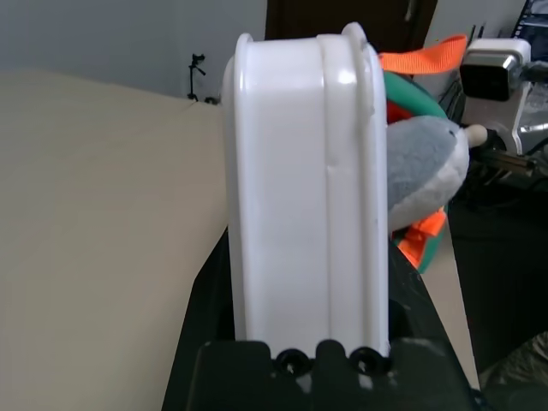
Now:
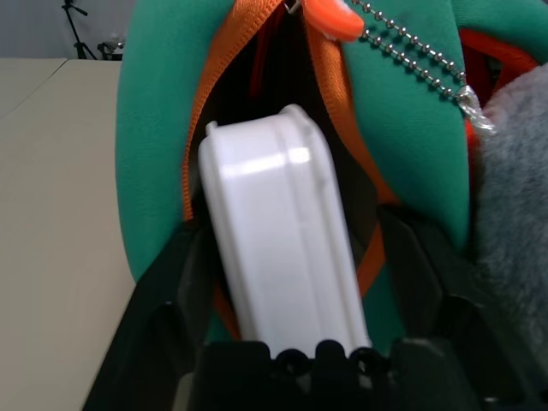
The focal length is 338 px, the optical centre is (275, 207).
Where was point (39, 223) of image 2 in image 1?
[167, 186]
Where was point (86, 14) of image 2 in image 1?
[204, 74]
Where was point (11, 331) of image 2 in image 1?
[144, 235]
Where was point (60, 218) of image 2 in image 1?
[179, 187]
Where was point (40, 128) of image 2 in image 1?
[174, 136]
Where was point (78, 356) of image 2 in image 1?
[178, 258]
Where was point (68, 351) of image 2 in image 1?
[173, 254]
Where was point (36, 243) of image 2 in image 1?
[163, 196]
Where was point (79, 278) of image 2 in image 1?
[185, 221]
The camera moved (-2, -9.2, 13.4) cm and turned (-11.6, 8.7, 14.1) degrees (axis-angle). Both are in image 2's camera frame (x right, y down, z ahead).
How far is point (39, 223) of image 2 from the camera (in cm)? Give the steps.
Same point in image 1: (167, 186)
Lens distortion: small
Without the rotation = (167, 186) rotated by (11.6, -8.7, -14.1) degrees = (93, 149)
Disparity in y = 149 − 223 = -74 px
Pixels from centre = 149 − 207 = -58 px
Depth = (focal length × move down − pixels from centre × move ahead) ÷ disparity = (338 × (-9.2) − (-58) × 13.4) ÷ (-74) = (-3109.6 − (-777.2)) ÷ (-74) = -2332.4 ÷ (-74) = 31.5 cm
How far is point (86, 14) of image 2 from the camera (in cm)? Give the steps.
Same point in image 1: (204, 74)
Lens distortion: small
Without the rotation = (204, 74) rotated by (11.6, -8.7, -14.1) degrees = (92, 10)
Disparity in x = 92 − 86 = 6 px, too small to triangulate
Depth ≈ 223.9 cm
